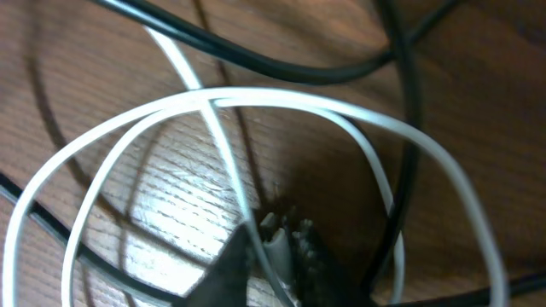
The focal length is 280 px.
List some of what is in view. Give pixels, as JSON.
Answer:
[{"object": "white cable strand", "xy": [228, 162]}]

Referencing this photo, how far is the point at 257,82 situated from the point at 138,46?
0.149 ft

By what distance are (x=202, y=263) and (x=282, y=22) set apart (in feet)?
0.299

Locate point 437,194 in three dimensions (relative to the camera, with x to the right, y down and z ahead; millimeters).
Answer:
(57, 14, 94)

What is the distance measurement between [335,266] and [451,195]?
5.4 cm

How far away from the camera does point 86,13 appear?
0.100 meters

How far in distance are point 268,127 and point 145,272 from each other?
0.073 meters

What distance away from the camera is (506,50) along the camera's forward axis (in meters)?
0.089

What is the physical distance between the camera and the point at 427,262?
0.096 m

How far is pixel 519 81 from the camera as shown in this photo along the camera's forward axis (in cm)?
8.9

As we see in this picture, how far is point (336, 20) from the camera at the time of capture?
0.305 ft

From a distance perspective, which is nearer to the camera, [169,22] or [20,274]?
[169,22]

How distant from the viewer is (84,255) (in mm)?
105

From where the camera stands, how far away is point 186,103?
0.313 ft

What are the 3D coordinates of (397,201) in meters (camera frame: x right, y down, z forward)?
(0.044, 0.017, 0.095)

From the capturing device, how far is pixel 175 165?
10.1cm
